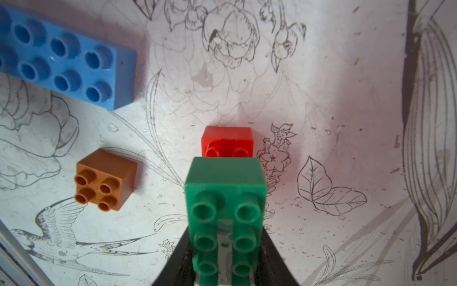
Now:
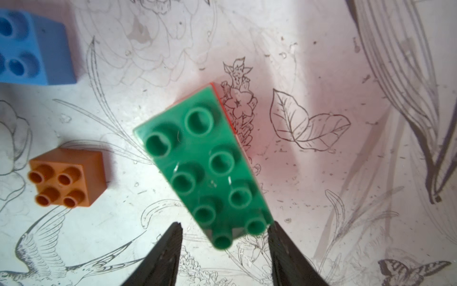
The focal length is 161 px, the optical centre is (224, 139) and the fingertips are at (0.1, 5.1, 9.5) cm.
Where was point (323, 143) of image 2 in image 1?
[336, 210]
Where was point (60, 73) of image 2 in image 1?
[123, 96]
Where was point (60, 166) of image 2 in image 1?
[103, 175]
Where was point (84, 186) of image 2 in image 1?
[118, 195]
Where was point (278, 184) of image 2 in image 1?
[284, 230]
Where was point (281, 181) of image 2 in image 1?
[288, 228]
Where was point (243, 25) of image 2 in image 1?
[301, 98]
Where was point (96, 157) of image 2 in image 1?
[133, 170]
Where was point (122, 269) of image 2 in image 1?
[125, 256]
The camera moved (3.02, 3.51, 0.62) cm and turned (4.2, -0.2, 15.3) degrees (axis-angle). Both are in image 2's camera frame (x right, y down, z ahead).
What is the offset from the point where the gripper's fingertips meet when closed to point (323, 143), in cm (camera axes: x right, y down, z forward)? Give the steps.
In image 1: (336, 210)
Lens distortion: small, but non-square pixels can throw off triangulation
Depth ≈ 12.6 cm
Right of the camera = (x - centre x) · depth / focal length = (323 - 224) · 12.6 / 161 = 7.7 cm
Down from the camera = (y - centre y) · depth / focal length = (143 - 139) · 12.6 / 161 = 0.3 cm
From the fingertips = (right, down, depth) - fingertips = (7.7, 0.3, 12.6) - (0.1, 5.1, 9.5) = (7.6, -4.8, 3.1) cm
If I closed now, would that point be between the fingertips? no
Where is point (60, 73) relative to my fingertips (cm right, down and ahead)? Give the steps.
In image 1: (123, 96)
Lens distortion: small
Corrected for the turn = (123, 96) rotated by (-4.2, 0.2, -15.3) degrees = (119, 136)
Shift in y = 136 - 73 = 63 px
Pixels from centre = 136 - 139 = -3 px
Depth = (focal length · move down - pixels from centre · move ahead) / shift = (161 · 3.51 - (-3) · 0.62) / 63 = (565.11 - (-1.86)) / 63 = 566.97 / 63 = 9.0 cm
Right of the camera ≈ -9.2 cm
Down from the camera ≈ -3.5 cm
From the fingertips = (right, down, depth) - fingertips = (-9.2, -3.5, 9.0) - (0.1, 5.1, 9.5) = (-9.3, -8.6, -0.5) cm
If I closed now, would that point be between the fingertips? no
